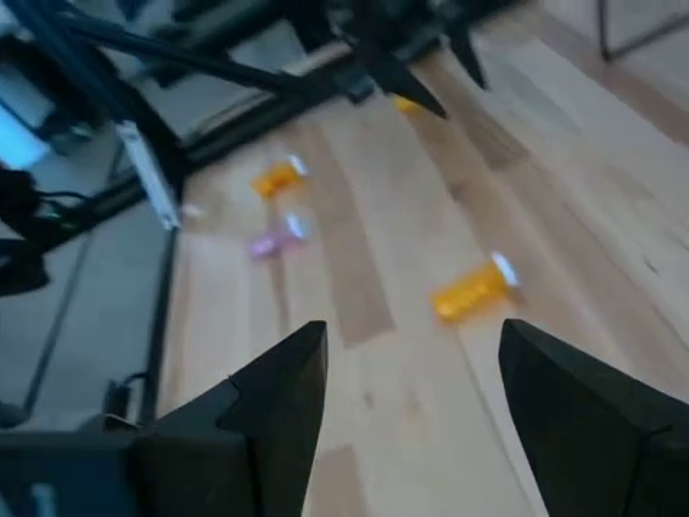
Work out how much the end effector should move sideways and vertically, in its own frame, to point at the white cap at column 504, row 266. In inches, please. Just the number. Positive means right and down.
3.3, 2.6
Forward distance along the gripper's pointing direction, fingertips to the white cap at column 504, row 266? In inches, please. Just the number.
8.6
